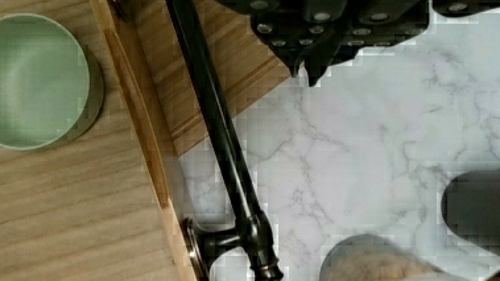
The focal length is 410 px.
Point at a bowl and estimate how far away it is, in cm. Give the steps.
Position in the image: (23, 82)
Opposite edges: (11, 14), (46, 146)
Span in pixels = √((46 - 11)² + (146 - 14)²) = 137 px
Physical span ≈ 11.6 cm
Distance from the camera = focal length · physical span / span in pixels = 410 · 11.6 / 137 = 34.7 cm
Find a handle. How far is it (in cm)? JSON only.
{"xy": [218, 131], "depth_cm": 32.2}
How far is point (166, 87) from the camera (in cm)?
39.9
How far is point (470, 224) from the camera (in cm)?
35.5
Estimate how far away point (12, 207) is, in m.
0.388
